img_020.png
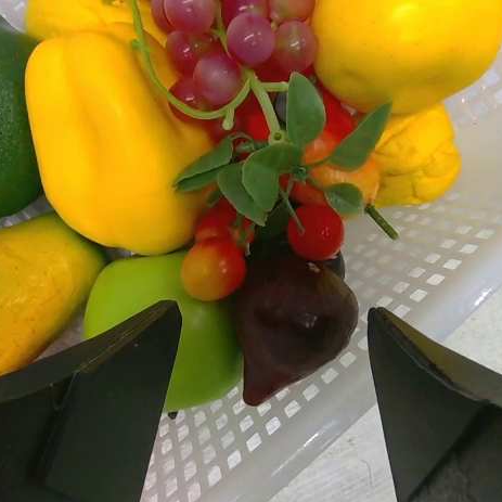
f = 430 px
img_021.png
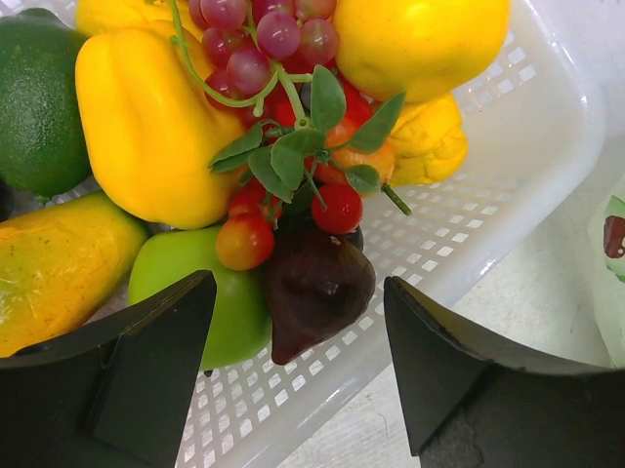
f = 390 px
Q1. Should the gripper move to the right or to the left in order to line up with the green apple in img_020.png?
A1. left

